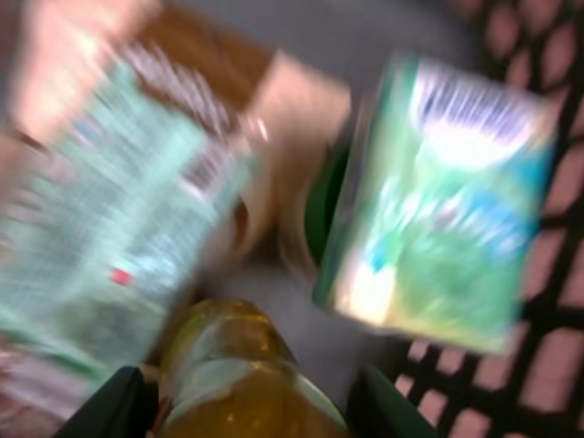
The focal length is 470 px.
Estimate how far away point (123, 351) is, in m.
0.170
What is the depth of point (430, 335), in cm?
12.6
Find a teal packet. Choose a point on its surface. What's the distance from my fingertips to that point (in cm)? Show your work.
Where the fingertips would meet: pixel (232, 395), depth ≈ 9.5 cm
Teal packet: pixel (437, 212), depth ≈ 12.7 cm
Forward = object depth − fingertip depth = 12.7 − 9.5 = 3.2 cm
Right of the fingertips ≈ 5.6 cm
Down from the fingertips ≈ -3.9 cm
Total distance = √(forward² + right² + down²) = √(3.2² + 5.6² + (-3.9)²) = 7.5 cm
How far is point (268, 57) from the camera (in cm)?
24.0
